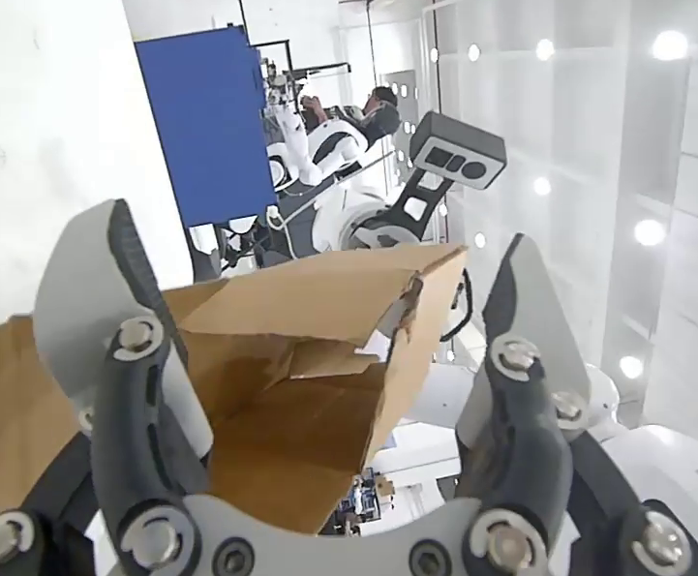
How far back from the lens is the point at (217, 107)?
[A] 0.78 meters
[B] 1.42 meters
Answer: [B]
How far back from the lens is the point at (633, 257)?
[A] 5.36 meters
[B] 8.35 meters
[C] 3.44 meters
Answer: [A]
How far back from the lens is the point at (40, 0)?
[A] 0.36 meters
[B] 0.55 meters
Answer: [A]
